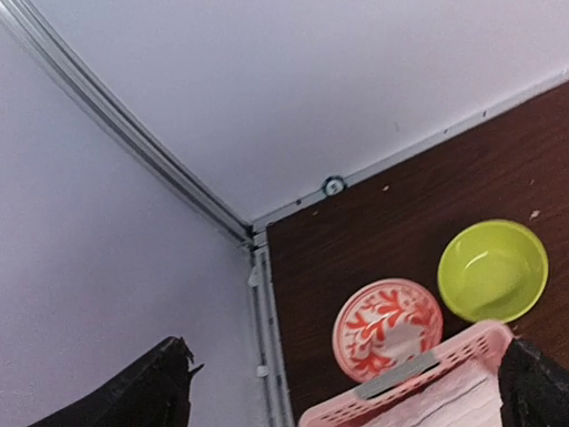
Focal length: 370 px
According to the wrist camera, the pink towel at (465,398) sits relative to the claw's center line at one hundred ninety-nine millimetres down.
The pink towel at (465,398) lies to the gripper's right.
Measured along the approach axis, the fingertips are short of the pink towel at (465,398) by one hundred one millimetres.
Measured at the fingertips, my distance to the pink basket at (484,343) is two hundred fifty-five millimetres.
